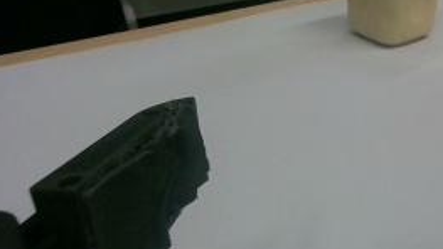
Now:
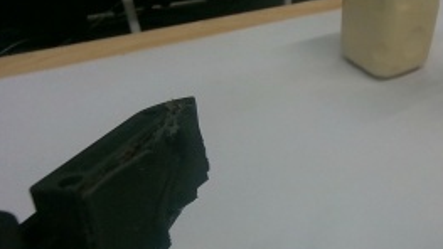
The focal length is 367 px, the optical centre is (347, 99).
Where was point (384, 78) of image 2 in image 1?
[393, 46]
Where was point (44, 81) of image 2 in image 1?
[66, 63]
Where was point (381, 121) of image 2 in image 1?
[394, 79]
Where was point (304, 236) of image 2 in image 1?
[330, 169]
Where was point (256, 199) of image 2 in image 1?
[281, 143]
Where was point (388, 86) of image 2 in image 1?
[397, 52]
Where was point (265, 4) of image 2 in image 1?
hidden
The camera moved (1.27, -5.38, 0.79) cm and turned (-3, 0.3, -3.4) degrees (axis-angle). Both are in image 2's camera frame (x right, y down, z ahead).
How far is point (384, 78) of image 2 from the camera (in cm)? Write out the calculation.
In image 1: (393, 46)
Lens distortion: small
Corrected for the turn = (393, 46) rotated by (3, -0.3, 3.4) degrees = (395, 29)
Shift in y = 29 - 78 = -49 px
Pixels from centre = 29 - 99 = -70 px
Depth = (focal length · move down - pixels from centre · move ahead) / shift = (367 · (-5.38) - (-70) · 0.79) / (-49) = (-1974.46 - (-55.3)) / (-49) = -1919.16 / (-49) = 39.2 cm
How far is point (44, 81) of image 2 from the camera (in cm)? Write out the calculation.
In image 1: (66, 63)
Lens distortion: small
Corrected for the turn = (66, 63) rotated by (3, -0.3, 3.4) degrees = (64, 26)
Shift in y = 26 - 81 = -55 px
Pixels from centre = 26 - 99 = -73 px
Depth = (focal length · move down - pixels from centre · move ahead) / shift = (367 · (-5.38) - (-73) · 0.79) / (-55) = (-1974.46 - (-57.67)) / (-55) = -1916.79 / (-55) = 34.9 cm
